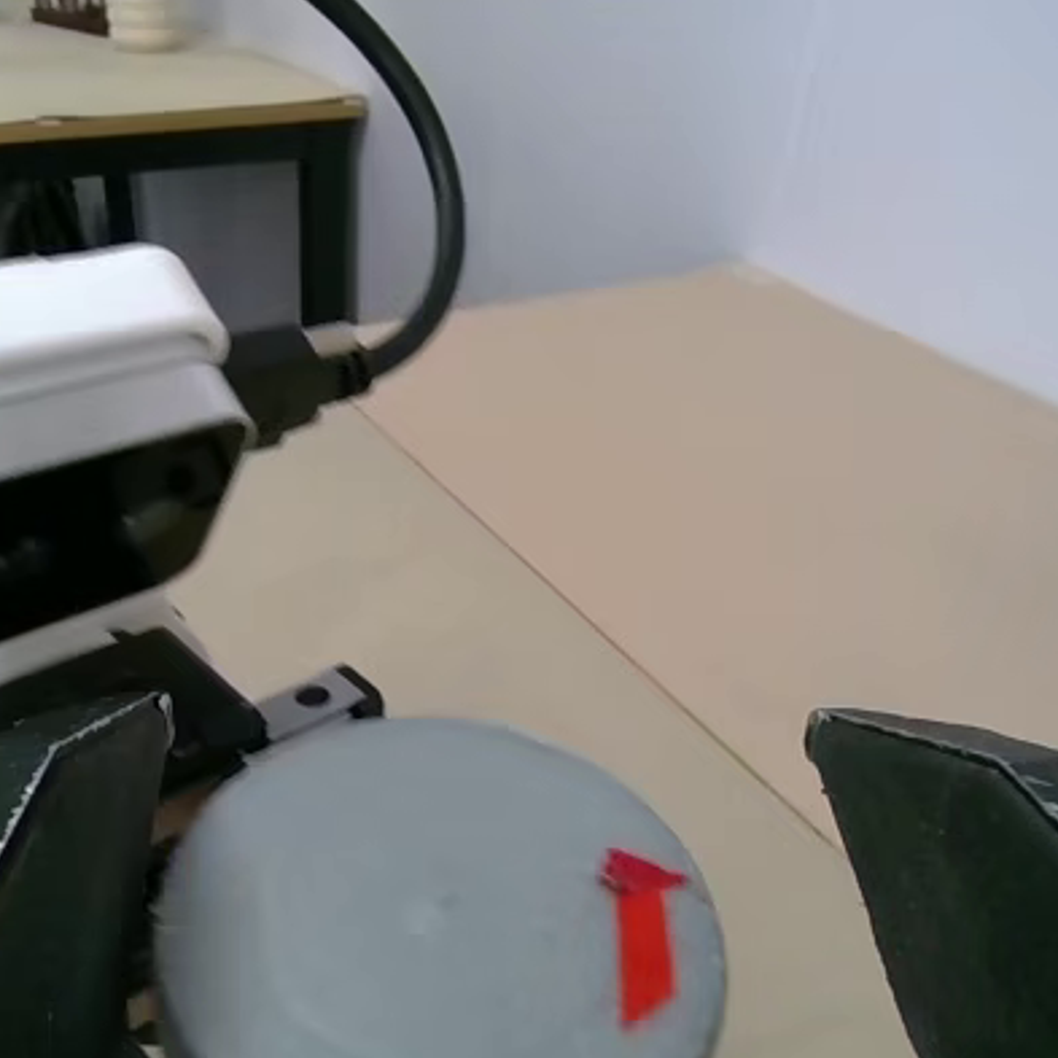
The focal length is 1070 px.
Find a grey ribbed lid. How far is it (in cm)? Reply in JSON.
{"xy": [437, 959], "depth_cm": 8.3}
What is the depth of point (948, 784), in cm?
7.9
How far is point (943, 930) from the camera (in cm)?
8.0
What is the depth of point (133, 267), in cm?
12.8
